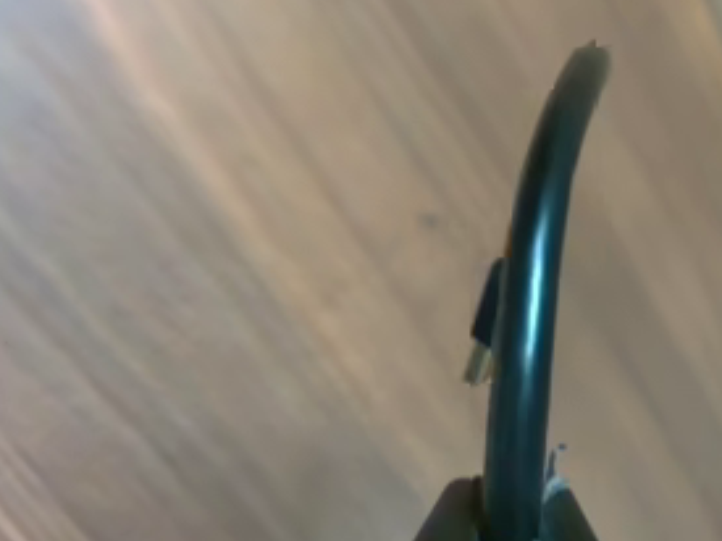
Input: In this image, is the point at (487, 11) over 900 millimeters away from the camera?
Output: no
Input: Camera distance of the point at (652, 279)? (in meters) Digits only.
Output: 0.534
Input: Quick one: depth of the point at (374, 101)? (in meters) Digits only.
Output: 0.440
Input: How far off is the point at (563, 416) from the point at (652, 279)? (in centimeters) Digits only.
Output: 11.4
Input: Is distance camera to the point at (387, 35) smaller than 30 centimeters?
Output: no
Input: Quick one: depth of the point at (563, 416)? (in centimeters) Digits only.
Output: 49.2
